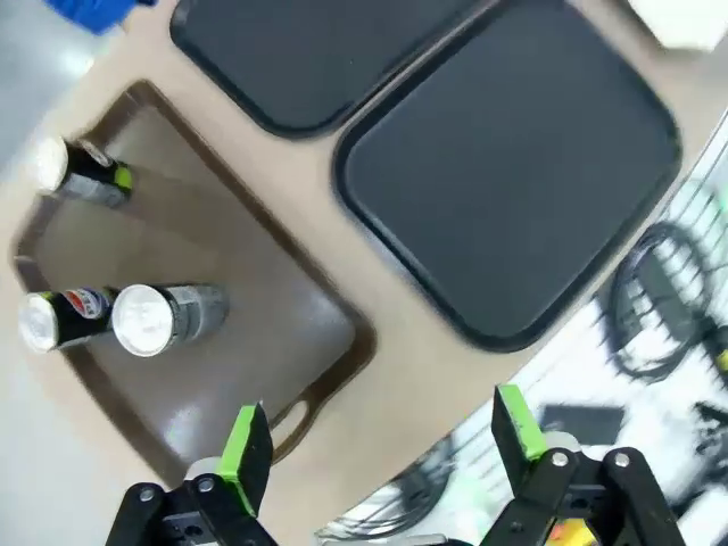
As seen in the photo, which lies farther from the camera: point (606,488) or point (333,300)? Point (333,300).
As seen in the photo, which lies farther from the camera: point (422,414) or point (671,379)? Point (671,379).
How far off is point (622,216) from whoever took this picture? ~36.1 cm.
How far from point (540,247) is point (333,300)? ~20.3 cm.
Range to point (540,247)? ~36.8 cm.
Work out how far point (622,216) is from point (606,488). ~36.8 cm.
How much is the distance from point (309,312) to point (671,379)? ~57.5 cm.
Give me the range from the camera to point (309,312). ~38.1 cm.
